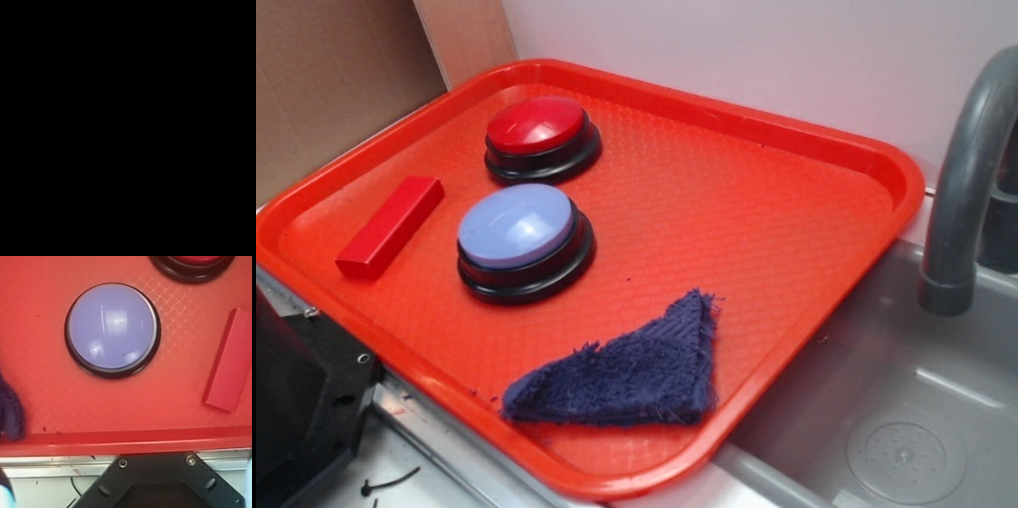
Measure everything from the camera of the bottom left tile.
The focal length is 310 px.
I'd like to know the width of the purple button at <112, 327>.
78 mm
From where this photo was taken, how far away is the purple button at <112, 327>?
259 mm
